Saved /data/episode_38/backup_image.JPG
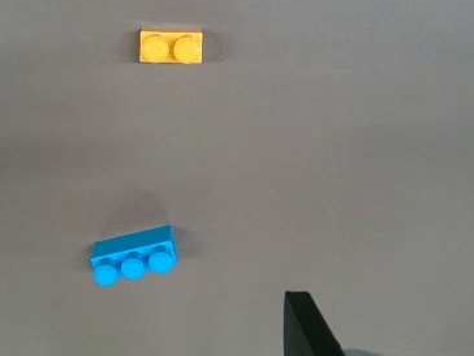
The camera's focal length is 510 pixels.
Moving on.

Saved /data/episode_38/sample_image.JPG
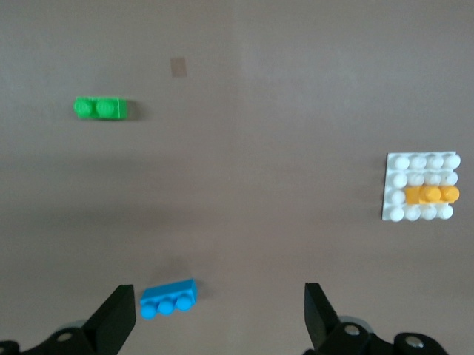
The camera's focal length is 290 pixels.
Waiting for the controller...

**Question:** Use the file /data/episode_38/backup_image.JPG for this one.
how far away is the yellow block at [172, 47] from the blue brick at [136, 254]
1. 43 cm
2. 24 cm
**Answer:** 2. 24 cm

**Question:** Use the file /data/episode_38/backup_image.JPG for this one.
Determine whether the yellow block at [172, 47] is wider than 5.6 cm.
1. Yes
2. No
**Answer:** 2. No

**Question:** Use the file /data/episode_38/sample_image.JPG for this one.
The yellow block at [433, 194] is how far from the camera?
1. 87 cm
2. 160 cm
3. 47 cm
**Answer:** 3. 47 cm

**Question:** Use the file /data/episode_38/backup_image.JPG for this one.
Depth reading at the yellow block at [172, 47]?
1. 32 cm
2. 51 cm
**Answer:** 2. 51 cm

